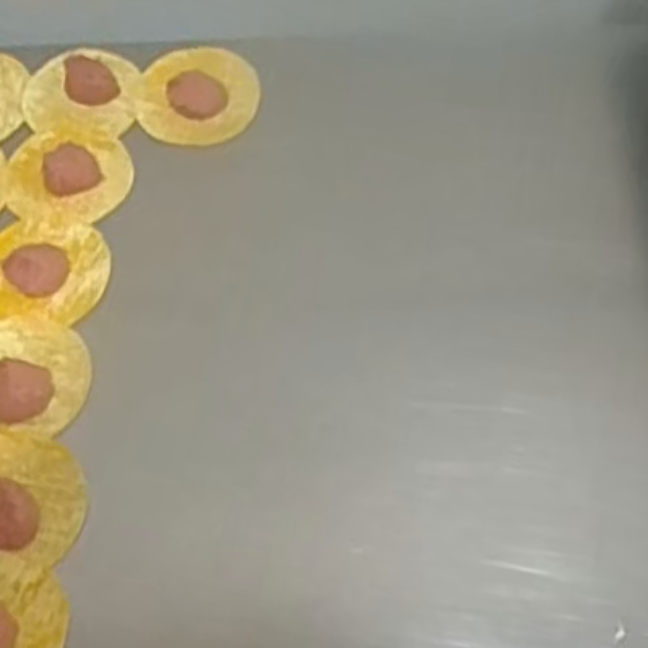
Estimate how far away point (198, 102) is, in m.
0.650
